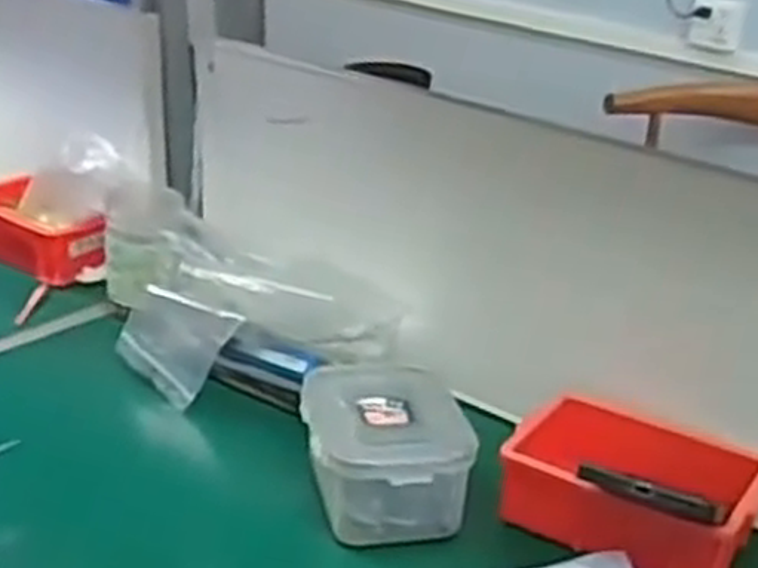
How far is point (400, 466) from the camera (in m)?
0.705
